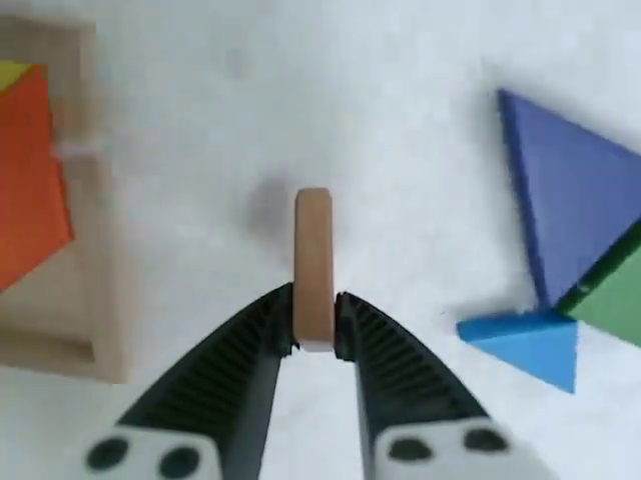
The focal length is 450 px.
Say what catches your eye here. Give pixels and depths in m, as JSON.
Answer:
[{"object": "table", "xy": [301, 81], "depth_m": 0.106}]

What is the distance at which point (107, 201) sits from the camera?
0.398ft

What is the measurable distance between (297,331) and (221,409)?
32mm

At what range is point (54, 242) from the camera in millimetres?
121

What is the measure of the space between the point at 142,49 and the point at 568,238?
0.12 m

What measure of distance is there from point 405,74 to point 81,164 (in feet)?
0.27

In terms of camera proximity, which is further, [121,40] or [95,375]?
[95,375]

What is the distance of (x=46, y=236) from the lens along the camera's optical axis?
0.12 metres

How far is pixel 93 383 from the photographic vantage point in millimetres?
173

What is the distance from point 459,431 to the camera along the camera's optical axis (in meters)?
0.08

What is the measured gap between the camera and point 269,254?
13.5 centimetres

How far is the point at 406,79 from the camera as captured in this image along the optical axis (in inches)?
4.11

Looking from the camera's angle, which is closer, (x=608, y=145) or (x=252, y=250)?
(x=608, y=145)

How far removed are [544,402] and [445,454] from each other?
0.12m

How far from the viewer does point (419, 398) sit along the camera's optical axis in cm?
8.8

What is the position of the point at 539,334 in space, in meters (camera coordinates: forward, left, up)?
(0.137, -0.063, -0.029)

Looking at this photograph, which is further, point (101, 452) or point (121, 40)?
point (121, 40)

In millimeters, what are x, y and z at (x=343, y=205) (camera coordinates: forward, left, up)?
(124, -4, 10)
